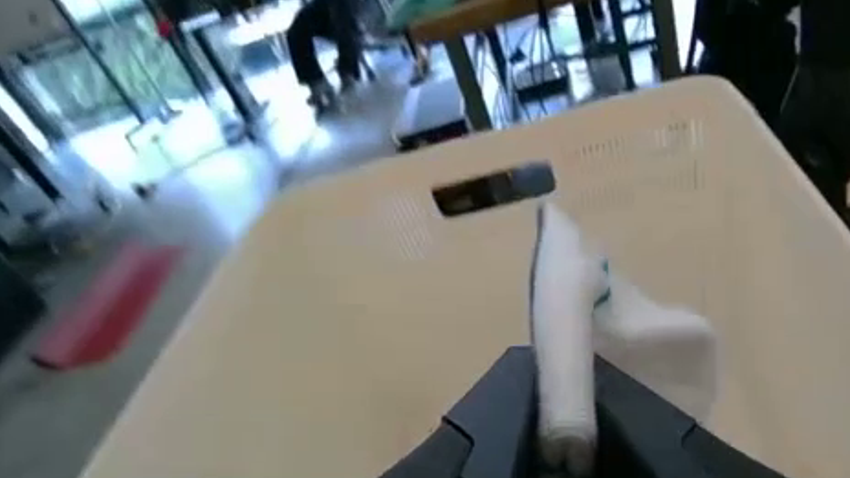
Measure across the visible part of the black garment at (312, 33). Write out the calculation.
Real size ~ 42.9 cm
Edges: (286, 37), (357, 27)
Size in pixels = sqrt((357 - 286)**2 + (37 - 27)**2) = 72 px
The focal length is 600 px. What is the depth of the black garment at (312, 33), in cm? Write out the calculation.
Distance from the camera = focal length * real size / size in pixels = 600 * 42.9 / 72 = 357.5 cm
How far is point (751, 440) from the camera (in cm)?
34.7
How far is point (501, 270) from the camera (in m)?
0.40
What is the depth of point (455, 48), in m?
1.63
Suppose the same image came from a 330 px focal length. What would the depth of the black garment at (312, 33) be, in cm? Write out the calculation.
Distance from the camera = focal length * real size / size in pixels = 330 * 42.9 / 72 = 196.6 cm
